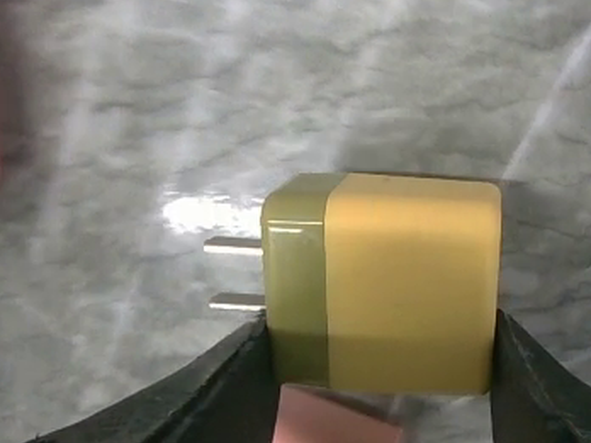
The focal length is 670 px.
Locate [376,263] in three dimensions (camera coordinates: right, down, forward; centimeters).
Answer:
(1.6, 0.8, 12.8)

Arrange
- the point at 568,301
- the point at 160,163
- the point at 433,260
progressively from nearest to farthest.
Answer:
the point at 433,260 → the point at 568,301 → the point at 160,163

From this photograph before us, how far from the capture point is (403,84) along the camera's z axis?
14.9cm

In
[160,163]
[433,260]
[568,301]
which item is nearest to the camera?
[433,260]

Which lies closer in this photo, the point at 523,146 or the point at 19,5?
the point at 523,146

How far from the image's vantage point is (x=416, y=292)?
0.128 m

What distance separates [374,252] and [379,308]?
12 millimetres

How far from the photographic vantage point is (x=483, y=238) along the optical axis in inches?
4.80

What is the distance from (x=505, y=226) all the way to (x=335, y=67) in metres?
0.053

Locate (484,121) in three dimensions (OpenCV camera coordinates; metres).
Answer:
(0.042, -0.022, 0.144)

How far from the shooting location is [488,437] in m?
0.164

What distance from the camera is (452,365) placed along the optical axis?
0.430 feet

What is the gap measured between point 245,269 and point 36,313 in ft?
0.221

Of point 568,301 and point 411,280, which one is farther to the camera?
point 568,301

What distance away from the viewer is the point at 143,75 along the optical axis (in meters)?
0.170

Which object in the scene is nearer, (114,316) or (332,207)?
(332,207)

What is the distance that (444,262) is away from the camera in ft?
0.410

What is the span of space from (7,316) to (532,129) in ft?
0.510

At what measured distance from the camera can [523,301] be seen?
151mm

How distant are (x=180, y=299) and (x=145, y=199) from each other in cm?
2.8

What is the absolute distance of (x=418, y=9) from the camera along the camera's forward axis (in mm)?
143

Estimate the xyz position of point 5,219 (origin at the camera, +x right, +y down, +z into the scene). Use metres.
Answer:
(-0.078, 0.000, 0.196)

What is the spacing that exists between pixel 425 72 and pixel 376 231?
0.042m
